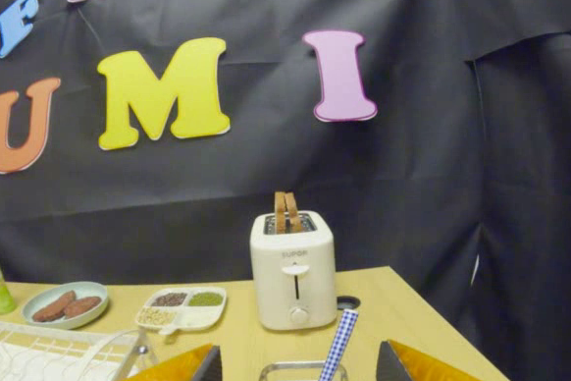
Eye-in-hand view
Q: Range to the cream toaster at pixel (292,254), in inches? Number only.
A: 17.1
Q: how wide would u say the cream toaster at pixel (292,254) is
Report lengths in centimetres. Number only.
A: 11.9
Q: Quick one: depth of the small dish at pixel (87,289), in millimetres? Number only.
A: 603
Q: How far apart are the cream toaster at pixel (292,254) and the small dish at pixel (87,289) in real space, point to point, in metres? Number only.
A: 0.535
